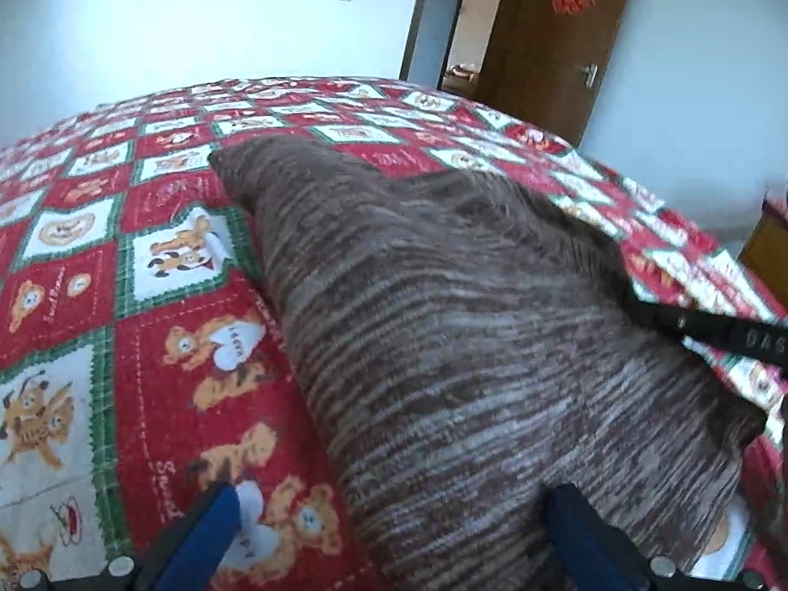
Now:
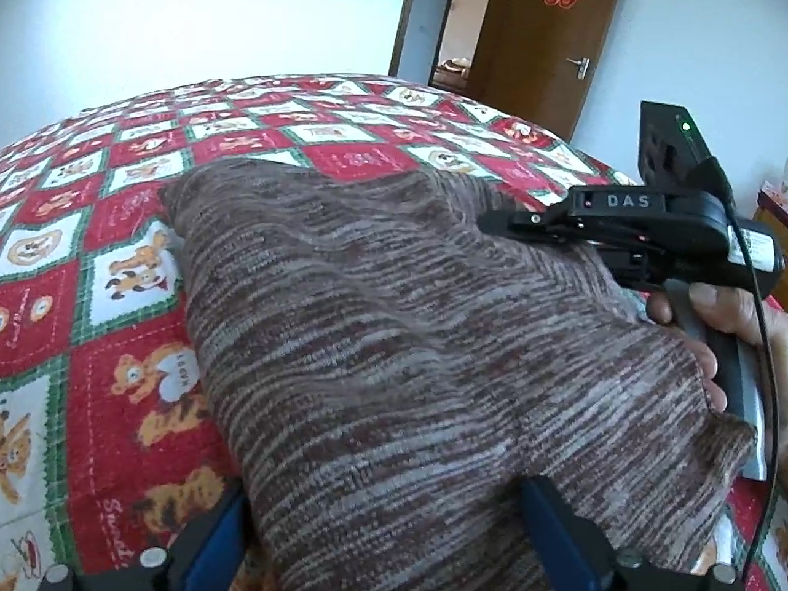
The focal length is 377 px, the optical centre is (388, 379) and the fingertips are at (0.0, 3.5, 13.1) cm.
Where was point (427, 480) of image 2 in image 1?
[509, 435]
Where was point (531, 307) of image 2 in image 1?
[576, 298]
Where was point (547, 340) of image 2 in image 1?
[590, 326]
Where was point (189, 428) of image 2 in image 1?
[247, 393]
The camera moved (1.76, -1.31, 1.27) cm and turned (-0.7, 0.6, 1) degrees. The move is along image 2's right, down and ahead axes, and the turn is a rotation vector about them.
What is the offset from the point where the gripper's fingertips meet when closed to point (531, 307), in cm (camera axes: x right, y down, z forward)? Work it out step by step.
Same point in image 1: (576, 298)
Lens distortion: too large to triangulate
Estimated depth ≈ 14.4 cm
Right of the camera ≈ 5.8 cm
Down from the camera ≈ -2.9 cm
From the fingertips = (right, down, depth) − fingertips = (5.8, -2.9, 14.4) − (0.0, 3.5, 13.1) = (5.8, -6.4, 1.3) cm
Between the fingers? no
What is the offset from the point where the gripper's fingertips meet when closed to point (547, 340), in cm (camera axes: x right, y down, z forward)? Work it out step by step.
Same point in image 1: (590, 326)
Lens distortion: too large to triangulate
Estimated depth ≈ 13.4 cm
Right of the camera ≈ 6.1 cm
Down from the camera ≈ -1.5 cm
From the fingertips = (right, down, depth) − fingertips = (6.1, -1.5, 13.4) − (0.0, 3.5, 13.1) = (6.1, -5.0, 0.3) cm
Between the fingers? no
